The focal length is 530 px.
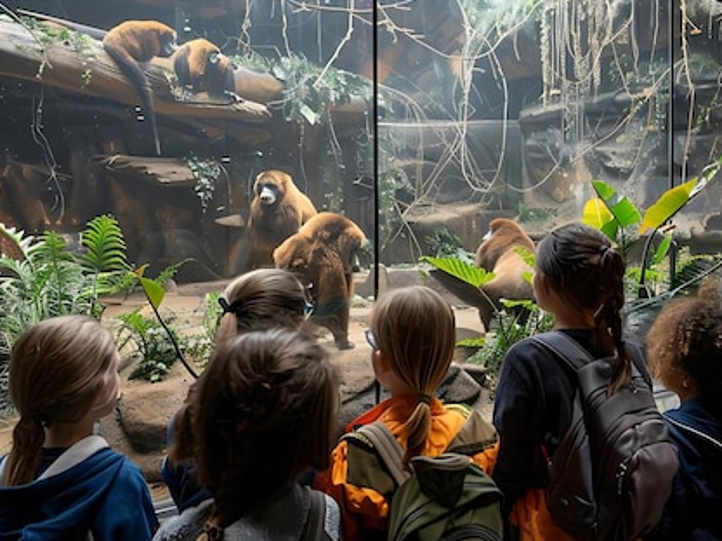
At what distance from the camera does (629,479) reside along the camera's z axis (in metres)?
1.18

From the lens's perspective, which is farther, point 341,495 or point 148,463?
point 148,463

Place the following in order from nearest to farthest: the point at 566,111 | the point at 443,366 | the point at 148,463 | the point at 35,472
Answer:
the point at 35,472 → the point at 443,366 → the point at 148,463 → the point at 566,111

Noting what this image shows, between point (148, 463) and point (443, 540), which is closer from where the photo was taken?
point (443, 540)

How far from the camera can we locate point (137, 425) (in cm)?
241

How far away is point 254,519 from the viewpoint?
36.2 inches

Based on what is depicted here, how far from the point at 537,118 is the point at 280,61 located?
348cm

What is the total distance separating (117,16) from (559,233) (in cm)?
423

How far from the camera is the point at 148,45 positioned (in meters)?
4.47

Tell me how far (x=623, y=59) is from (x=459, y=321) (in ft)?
13.6

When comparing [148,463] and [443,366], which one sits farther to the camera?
[148,463]

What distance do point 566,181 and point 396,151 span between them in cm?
234

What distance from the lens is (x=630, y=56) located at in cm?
614

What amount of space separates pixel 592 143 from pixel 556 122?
54cm

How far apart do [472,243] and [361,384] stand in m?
4.25

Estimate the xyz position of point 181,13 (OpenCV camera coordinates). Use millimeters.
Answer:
(-1537, -2224, 4666)

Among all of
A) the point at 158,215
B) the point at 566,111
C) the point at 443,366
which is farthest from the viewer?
the point at 566,111

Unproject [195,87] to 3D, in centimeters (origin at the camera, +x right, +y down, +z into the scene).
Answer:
(-142, -159, 469)

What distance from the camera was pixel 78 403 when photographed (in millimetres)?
1137

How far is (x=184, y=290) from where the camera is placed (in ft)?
13.4

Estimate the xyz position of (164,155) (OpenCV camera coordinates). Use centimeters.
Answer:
(-156, -92, 436)

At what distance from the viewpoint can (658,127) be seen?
6216 mm

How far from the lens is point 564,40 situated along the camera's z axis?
20.9 feet
